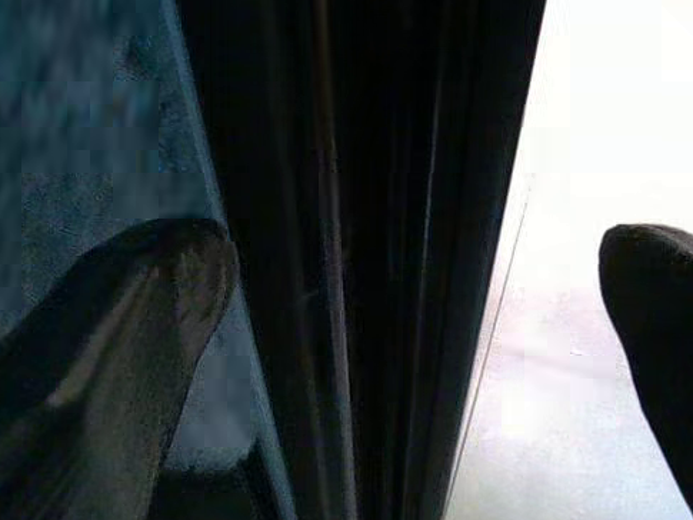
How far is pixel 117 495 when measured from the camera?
2.70 inches

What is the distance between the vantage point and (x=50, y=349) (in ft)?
0.21

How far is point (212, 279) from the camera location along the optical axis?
97mm

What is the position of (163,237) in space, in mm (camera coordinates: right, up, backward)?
(-26, 3, -85)

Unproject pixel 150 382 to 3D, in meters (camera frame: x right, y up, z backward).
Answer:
(-0.024, -0.015, -0.075)

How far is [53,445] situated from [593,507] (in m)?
0.93

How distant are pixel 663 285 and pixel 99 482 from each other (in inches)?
3.02

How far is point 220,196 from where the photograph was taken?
144 mm

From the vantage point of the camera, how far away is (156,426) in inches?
3.06

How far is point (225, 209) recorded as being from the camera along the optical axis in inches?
5.77

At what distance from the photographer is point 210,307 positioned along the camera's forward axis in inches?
3.81

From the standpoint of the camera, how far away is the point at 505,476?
87.2cm

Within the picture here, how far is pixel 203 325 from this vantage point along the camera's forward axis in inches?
3.71

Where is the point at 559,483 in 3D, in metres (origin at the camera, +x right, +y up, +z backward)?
(0.318, -0.334, -0.860)
